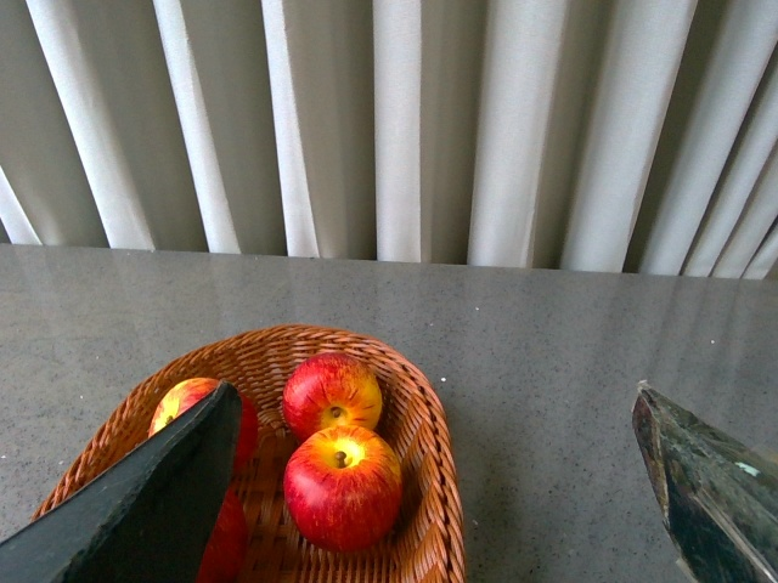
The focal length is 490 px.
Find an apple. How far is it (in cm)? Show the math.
Pixel: (342, 476)
Endpoints: (342, 425), (342, 550)
Span in the image = 550 - 425 = 125 px
Actual span ~ 7.1 cm
Depth = focal length * actual span / span in the image = 490 * 7.1 / 125 = 27.8 cm
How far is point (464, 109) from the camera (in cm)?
61.0
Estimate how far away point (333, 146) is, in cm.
62.4
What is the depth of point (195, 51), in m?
0.551
